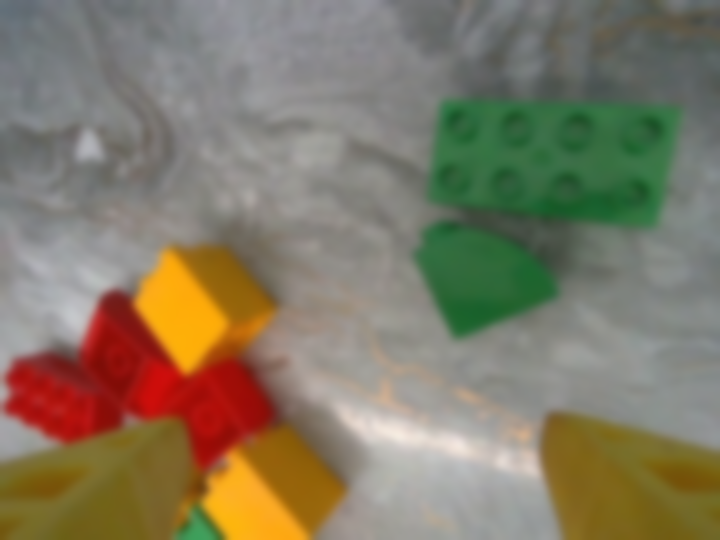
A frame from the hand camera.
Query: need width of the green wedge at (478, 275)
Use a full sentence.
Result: For the green wedge at (478, 275), the width is 2.8 cm.
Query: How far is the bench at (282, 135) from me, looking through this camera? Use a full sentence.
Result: The distance between the camera and the bench at (282, 135) comes out to 17.9 cm.
